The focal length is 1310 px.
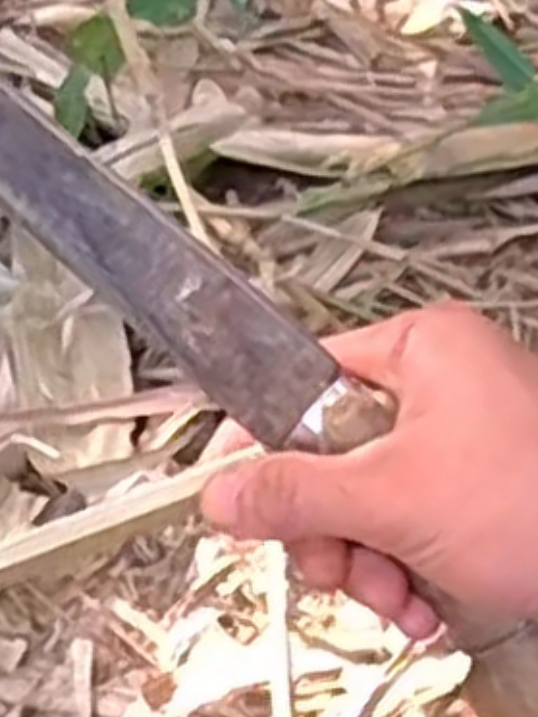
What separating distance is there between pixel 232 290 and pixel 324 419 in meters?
0.05

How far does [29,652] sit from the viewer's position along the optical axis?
2.379ft

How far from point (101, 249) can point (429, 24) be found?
2.234ft

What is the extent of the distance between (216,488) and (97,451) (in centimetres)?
37.7

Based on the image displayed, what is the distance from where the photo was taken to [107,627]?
0.72 m

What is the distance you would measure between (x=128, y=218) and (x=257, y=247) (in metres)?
0.43

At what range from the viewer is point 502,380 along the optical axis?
1.107ft

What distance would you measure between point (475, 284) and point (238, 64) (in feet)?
0.96

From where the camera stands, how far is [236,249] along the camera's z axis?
80.5cm

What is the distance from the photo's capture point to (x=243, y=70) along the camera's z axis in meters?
0.99

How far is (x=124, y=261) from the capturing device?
38.5 centimetres

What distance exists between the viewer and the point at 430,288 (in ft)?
2.65

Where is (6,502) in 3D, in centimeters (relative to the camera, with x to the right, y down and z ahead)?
(-14.9, 8.1, 73.6)

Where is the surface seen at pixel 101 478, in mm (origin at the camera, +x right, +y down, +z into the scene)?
(-89, 64, 692)

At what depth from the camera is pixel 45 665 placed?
72.0 cm

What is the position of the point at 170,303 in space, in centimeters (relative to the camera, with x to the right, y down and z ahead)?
(-2.9, -1.6, 38.2)

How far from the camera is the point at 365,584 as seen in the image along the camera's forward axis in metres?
0.36
